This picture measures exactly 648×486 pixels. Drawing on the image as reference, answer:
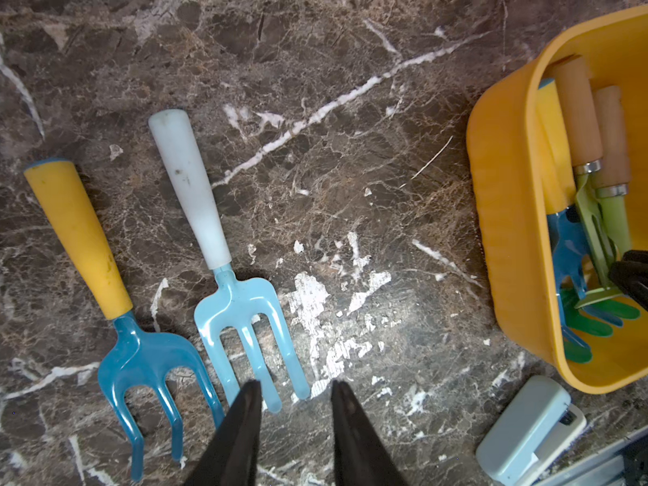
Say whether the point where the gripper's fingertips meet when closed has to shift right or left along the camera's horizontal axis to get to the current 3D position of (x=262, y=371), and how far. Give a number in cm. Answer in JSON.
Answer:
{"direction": "left", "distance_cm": 4.0}

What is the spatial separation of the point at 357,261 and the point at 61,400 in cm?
24.6

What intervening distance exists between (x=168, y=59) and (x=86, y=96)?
0.194 ft

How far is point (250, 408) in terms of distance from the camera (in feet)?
0.26

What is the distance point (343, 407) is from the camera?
8.1cm

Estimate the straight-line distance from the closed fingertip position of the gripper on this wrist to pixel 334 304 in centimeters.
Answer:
13.8

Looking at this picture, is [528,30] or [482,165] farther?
[528,30]

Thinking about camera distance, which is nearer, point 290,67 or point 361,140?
point 290,67

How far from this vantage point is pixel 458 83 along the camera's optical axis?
0.789ft

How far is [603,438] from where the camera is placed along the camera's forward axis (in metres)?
0.34

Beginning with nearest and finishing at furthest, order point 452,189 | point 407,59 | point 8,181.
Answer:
point 8,181
point 407,59
point 452,189

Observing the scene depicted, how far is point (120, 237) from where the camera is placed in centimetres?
18.2

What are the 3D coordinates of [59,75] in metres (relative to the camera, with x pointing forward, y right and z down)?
(0.161, -0.174, -0.103)

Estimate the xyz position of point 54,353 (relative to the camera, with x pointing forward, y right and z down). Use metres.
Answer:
(0.177, -0.195, 0.075)

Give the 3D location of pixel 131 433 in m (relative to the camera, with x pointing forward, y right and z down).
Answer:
(0.193, -0.147, 0.136)

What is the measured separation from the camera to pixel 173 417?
201 mm

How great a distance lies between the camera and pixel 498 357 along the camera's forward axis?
0.29 meters

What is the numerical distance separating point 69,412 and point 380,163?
0.980 ft

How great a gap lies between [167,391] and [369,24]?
0.31 metres

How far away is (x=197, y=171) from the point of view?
0.17 m

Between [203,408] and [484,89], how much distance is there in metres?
0.34

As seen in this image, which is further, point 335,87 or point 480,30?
point 480,30

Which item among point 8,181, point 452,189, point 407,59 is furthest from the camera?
point 452,189

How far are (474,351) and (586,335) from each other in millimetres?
85

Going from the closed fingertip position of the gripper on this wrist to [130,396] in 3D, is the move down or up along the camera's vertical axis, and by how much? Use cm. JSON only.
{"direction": "down", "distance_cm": 6.0}

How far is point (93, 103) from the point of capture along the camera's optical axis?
168 millimetres

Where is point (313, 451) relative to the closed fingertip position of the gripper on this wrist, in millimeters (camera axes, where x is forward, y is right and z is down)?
(148, -1, 123)
